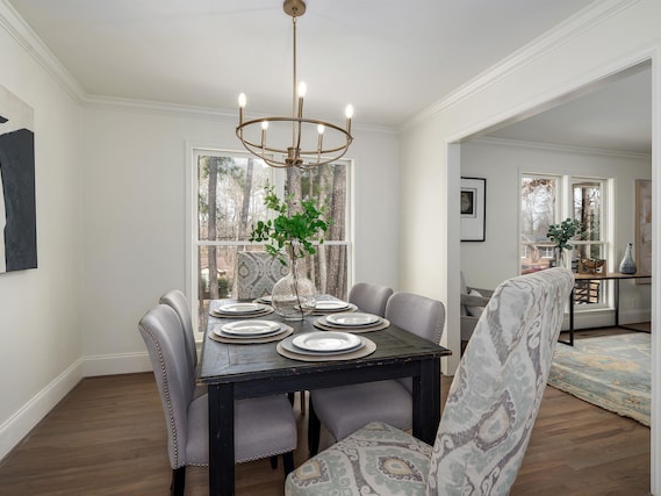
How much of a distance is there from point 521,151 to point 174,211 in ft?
13.8

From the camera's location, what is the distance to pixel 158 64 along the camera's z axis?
8.72 feet

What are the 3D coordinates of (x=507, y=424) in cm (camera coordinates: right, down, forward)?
(43, 43, 91)

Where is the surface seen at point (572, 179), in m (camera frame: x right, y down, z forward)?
(3.27, -0.93, 5.02)

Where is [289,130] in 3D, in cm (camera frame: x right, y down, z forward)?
(-42, -121, 380)

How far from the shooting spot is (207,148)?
11.7 ft

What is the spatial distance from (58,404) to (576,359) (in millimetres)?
4660

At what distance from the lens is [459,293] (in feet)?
11.3

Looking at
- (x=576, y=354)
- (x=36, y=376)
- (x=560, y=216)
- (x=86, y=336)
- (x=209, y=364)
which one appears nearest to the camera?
(x=209, y=364)

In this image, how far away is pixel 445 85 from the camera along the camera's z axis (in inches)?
119

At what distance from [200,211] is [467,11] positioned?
2781 millimetres

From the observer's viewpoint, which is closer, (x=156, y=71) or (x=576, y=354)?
(x=156, y=71)

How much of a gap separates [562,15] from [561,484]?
99.1 inches

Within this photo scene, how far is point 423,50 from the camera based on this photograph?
8.12 feet

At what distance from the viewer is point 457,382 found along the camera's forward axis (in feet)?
3.15

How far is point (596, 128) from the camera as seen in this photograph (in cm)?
412

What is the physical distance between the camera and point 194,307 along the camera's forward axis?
3.63m

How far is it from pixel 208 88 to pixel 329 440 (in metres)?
2.80

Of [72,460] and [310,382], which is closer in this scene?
[310,382]

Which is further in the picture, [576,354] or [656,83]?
[576,354]

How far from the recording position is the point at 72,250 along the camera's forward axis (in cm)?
307

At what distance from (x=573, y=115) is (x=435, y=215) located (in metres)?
1.76

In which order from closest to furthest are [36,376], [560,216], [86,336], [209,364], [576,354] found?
[209,364] → [36,376] → [86,336] → [576,354] → [560,216]
